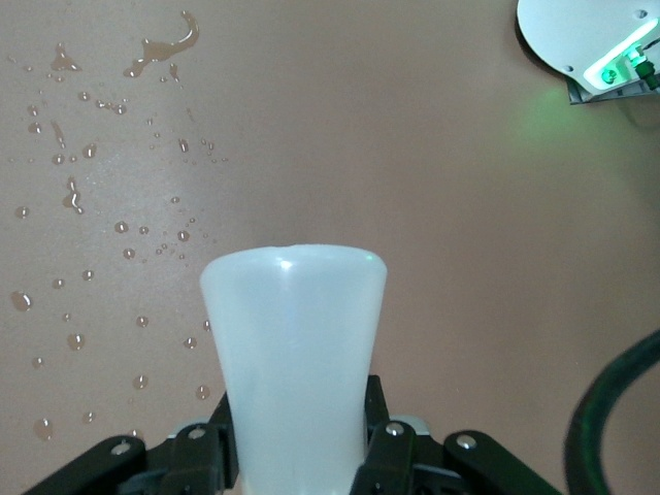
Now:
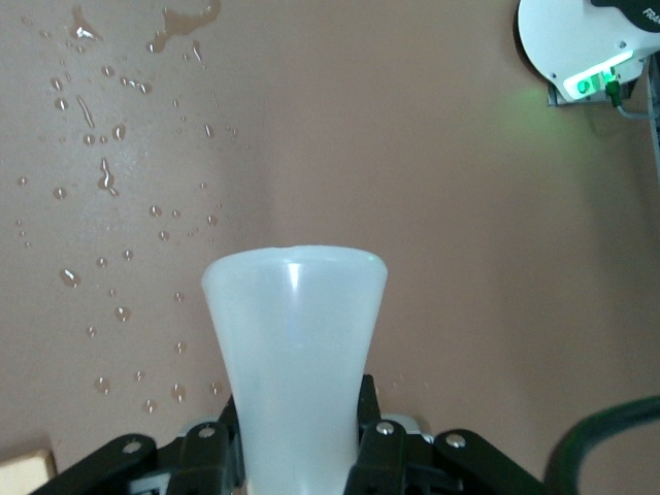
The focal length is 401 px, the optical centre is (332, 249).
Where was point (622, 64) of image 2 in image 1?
[647, 37]
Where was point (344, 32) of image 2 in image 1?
[327, 47]
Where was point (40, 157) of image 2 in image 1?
[7, 178]
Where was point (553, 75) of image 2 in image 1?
[569, 68]
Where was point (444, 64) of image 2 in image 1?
[441, 69]
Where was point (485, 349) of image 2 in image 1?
[537, 387]
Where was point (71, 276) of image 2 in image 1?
[23, 300]
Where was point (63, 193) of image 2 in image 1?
[26, 212]
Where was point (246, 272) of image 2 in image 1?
moved
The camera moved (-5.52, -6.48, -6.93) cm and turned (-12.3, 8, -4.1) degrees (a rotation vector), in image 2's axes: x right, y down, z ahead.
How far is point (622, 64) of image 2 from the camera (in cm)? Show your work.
Match in image 1: (647, 37)
Lens distortion: small
With the camera's turn undone = (647, 37) rotated by (12.3, -8, 4.1) degrees = (617, -35)
Parallax in y = -35 - 64 = -99 px
Pixels from centre = -35 - 249 = -284 px
Depth = (focal length * move down - pixels from centre * move ahead) / parallax = (401 * (-6.48) - (-284) * (-6.93)) / (-99) = (-2598.48 - 1968.12) / (-99) = -4566.6 / (-99) = 46.1 cm
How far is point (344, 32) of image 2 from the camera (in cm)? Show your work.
Match in image 1: (327, 47)
Lens distortion: small
With the camera's turn undone = (327, 47) rotated by (12.3, -8, 4.1) degrees = (286, -81)
Parallax in y = -81 - 32 = -113 px
Pixels from centre = -81 - 249 = -330 px
Depth = (focal length * move down - pixels from centre * move ahead) / parallax = (401 * (-6.48) - (-330) * (-6.93)) / (-113) = (-2598.48 - 2286.9) / (-113) = -4885.38 / (-113) = 43.2 cm
